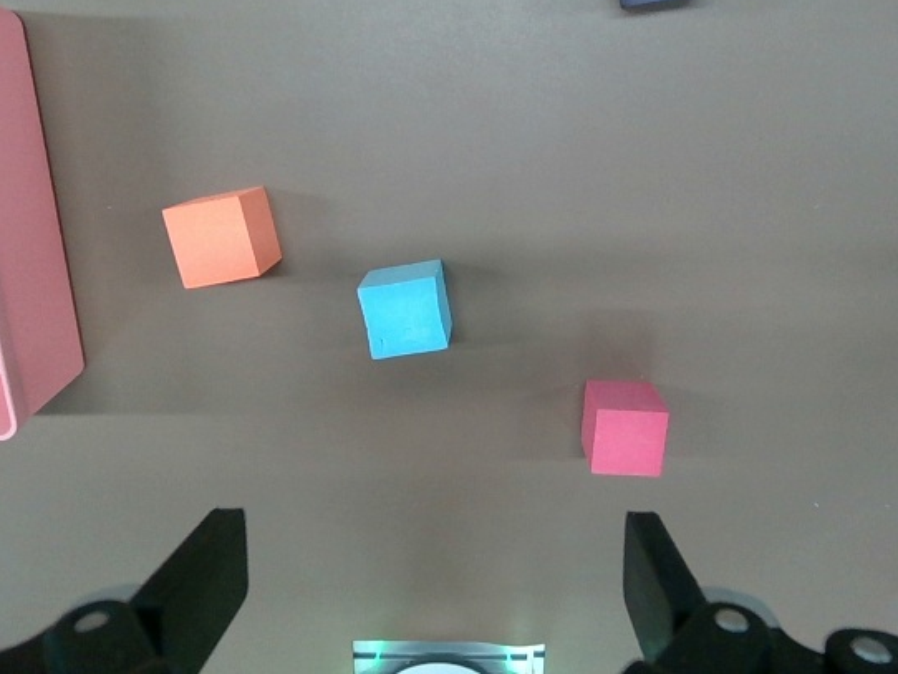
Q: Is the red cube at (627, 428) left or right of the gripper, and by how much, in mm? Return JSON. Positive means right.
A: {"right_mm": 129}
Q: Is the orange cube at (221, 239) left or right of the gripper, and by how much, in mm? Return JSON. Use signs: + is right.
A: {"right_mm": -182}
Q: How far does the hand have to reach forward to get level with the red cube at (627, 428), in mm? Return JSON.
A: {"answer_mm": 347}
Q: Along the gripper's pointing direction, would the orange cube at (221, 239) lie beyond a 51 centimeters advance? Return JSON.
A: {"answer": false}
